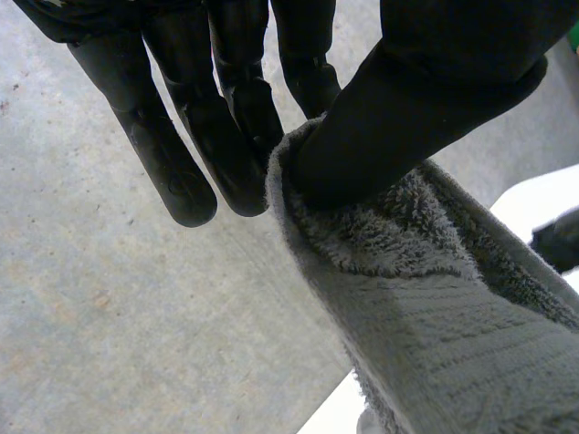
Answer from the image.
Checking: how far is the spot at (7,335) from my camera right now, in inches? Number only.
21.5
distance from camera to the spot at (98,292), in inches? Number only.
23.5
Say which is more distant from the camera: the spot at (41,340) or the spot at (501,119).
spot at (501,119)
